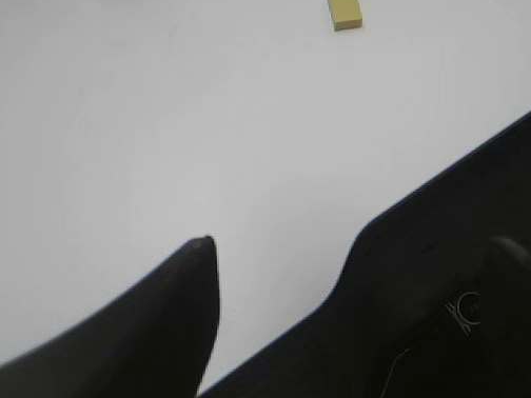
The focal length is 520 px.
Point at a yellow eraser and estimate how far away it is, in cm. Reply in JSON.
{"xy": [342, 1], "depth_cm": 37.9}
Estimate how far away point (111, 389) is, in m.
0.070
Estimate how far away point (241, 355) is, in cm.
29.3
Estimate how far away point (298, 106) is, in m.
0.357
